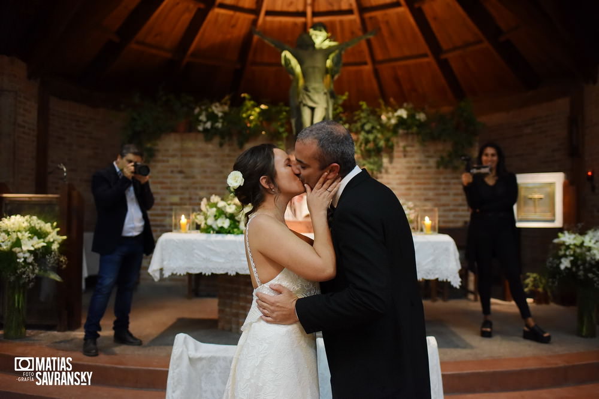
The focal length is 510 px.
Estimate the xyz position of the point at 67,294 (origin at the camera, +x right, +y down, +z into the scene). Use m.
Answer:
(-2.10, 0.86, 4.65)

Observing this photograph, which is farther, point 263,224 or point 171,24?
point 171,24

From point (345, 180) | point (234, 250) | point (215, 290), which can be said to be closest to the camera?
point (345, 180)

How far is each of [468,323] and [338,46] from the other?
12.0ft

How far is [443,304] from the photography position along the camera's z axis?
6.31 m

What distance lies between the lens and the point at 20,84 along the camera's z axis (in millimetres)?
6562

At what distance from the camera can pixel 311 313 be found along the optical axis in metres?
1.64

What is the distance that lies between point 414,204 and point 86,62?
5.35 m

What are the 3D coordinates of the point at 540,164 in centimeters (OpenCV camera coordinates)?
(359, -52, 766)

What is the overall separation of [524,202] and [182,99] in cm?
519

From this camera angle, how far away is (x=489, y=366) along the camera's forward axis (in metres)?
3.65

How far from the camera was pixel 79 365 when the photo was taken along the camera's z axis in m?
3.67

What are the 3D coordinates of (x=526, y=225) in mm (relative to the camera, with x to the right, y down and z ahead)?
(2829, 328, 6395)

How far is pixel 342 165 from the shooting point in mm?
1696

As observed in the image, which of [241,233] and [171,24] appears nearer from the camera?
[241,233]

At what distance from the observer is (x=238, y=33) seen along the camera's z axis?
8.52 m

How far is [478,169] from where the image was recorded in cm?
441

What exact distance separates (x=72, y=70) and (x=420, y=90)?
5755 millimetres

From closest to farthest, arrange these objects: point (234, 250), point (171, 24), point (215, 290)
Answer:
point (234, 250)
point (215, 290)
point (171, 24)

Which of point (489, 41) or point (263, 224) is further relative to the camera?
point (489, 41)

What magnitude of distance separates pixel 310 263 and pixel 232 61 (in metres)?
7.72

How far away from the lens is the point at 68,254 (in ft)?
15.3

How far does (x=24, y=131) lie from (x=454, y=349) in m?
5.81
